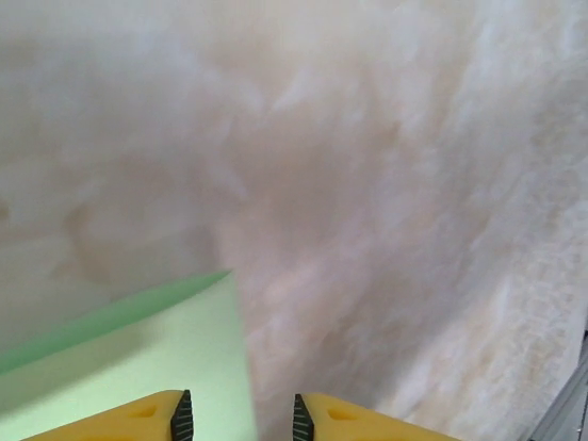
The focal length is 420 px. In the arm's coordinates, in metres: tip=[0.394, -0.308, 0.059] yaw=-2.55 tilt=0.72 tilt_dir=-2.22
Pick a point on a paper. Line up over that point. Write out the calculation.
Paper: at (173, 336)
Where the gripper would land: (152, 347)
Error right in the image ≈ 0.007 m
Error up in the image ≈ 0.001 m
Image right, in the arm's axes = (cos(yaw), sin(yaw)) = (cos(-2.55), sin(-2.55)) = (-0.830, -0.558)
Image up, in the arm's axes = (-sin(yaw), cos(yaw)) = (0.558, -0.830)
Move = error right * image right + error up * image up = 0.007 * (-0.830, -0.558) + 0.001 * (0.558, -0.830) = (-0.005, -0.005) m
Target = tip + move = (0.394, -0.308) + (-0.005, -0.005) = (0.389, -0.313) m
Distance to move = sqrt((-0.005)^2 + (-0.005)^2) = 0.007 m
Lined up already (within 0.02 m)? 0.007 < 0.02, so yes
